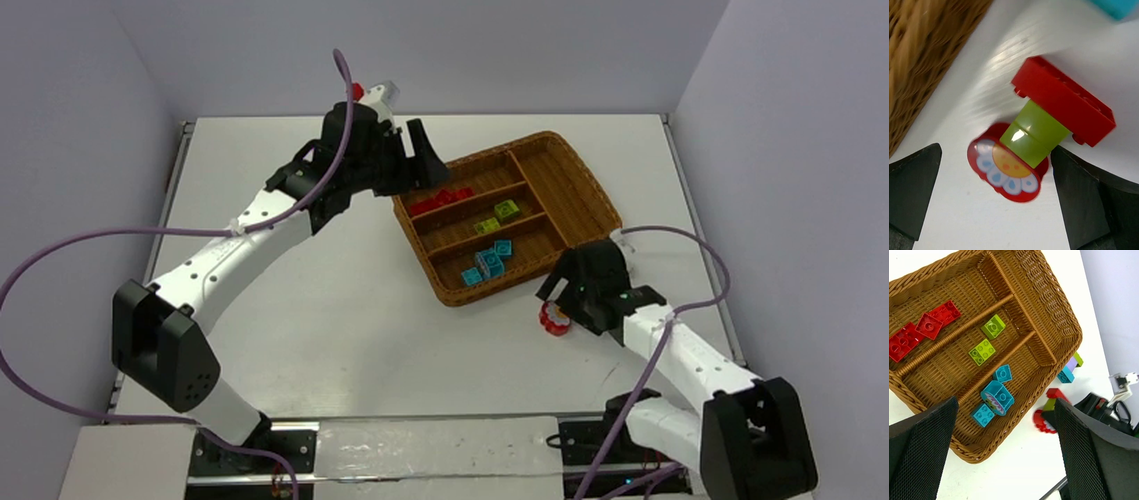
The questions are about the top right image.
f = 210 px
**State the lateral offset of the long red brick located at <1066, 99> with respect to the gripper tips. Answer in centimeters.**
right: 4.2cm

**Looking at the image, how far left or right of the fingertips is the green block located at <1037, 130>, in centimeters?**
right: 2.8cm

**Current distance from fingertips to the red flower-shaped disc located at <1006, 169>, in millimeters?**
approximately 17mm

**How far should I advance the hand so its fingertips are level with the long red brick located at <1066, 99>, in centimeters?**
approximately 0.5cm

